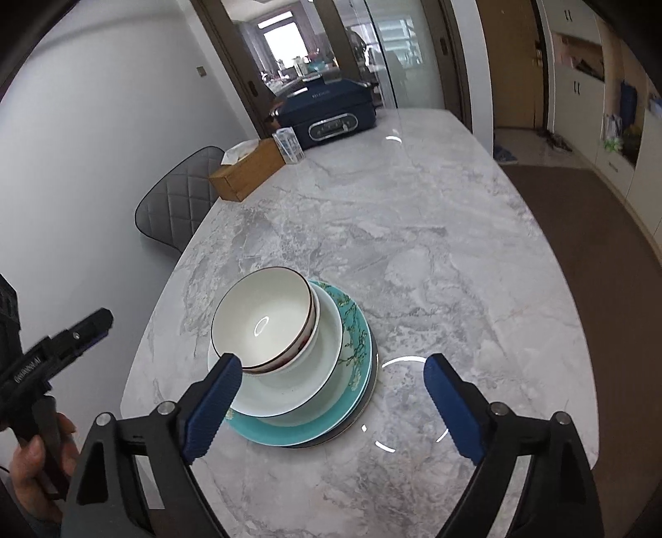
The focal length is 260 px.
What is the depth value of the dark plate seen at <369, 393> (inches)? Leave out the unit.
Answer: 9.8
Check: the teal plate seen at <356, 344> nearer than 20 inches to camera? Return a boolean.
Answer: true
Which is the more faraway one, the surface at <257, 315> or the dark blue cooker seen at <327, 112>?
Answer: dark blue cooker seen at <327, 112>
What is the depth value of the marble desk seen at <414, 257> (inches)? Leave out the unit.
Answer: 14.6
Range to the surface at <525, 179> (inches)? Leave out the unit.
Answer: 56.0
